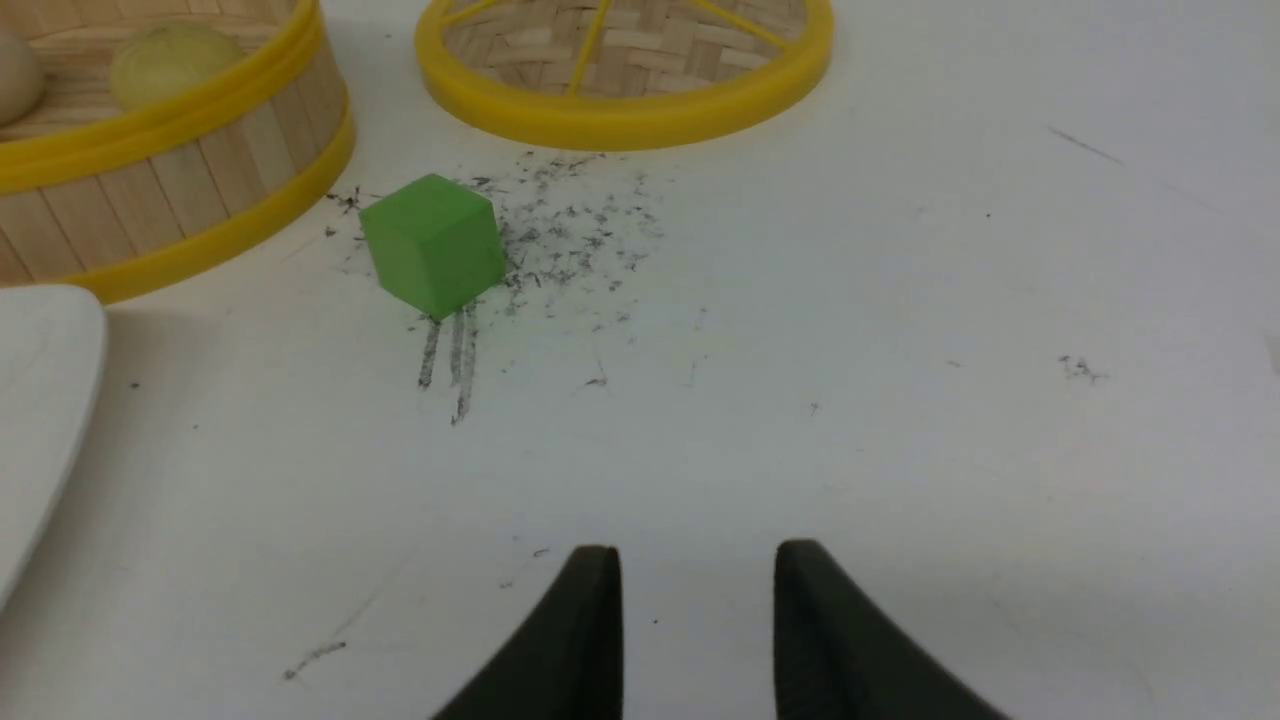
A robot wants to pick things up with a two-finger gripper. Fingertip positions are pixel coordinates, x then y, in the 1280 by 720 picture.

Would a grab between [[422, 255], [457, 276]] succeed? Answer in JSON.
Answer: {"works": false, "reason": "too_narrow"}

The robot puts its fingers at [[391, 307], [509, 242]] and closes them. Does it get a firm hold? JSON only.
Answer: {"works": true}

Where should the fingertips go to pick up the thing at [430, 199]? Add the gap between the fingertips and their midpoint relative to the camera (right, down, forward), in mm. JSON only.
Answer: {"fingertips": [[378, 320], [504, 224]], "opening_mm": 69, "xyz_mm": [-80, -40, 339]}

